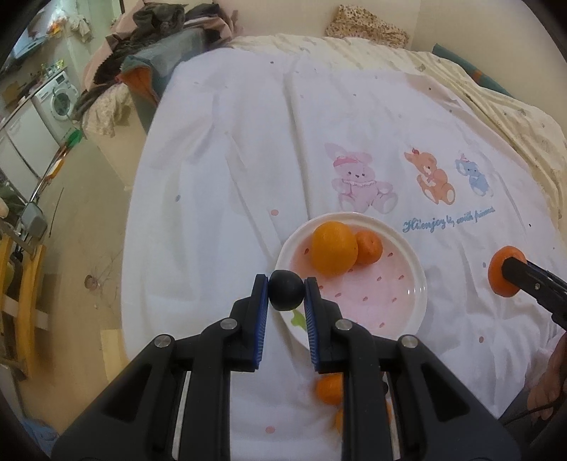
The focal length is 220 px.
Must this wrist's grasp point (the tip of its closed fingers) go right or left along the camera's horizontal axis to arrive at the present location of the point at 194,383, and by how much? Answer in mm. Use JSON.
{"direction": "left", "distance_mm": 26}

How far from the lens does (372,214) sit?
12.31 inches

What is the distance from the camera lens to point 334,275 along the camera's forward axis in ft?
0.803

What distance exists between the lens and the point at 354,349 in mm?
64

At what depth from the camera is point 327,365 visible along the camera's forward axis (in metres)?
0.063

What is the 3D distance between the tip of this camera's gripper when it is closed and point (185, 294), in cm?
14.5

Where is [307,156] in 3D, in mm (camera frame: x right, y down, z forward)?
(38, -121, 356)

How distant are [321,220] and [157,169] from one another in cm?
25.7

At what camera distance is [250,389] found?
180mm

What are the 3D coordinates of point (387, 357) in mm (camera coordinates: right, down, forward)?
(37, 47, 62)

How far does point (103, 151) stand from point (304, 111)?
0.740 m

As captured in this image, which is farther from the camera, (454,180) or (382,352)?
(454,180)

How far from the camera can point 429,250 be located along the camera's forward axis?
0.278 m

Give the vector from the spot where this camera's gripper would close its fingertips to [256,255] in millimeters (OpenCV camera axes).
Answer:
(-35, -1, 133)

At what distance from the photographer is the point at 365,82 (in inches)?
21.21

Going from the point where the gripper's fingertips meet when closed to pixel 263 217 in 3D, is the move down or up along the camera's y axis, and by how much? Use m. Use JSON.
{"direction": "up", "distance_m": 0.049}

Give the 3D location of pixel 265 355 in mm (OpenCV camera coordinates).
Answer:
(-21, 135, 201)

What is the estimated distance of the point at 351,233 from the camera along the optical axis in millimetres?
240

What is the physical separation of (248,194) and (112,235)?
0.935 metres

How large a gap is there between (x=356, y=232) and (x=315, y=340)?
9.00 inches

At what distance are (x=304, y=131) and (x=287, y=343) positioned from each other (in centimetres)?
35.4

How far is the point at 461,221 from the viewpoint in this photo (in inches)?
12.00

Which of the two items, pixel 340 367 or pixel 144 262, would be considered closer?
pixel 340 367

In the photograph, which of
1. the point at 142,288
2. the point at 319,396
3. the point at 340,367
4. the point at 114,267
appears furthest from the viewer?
the point at 114,267

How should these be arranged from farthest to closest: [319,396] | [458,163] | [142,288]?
[458,163] > [142,288] > [319,396]

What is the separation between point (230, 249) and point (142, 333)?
16.4cm

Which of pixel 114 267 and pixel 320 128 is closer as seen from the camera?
pixel 320 128
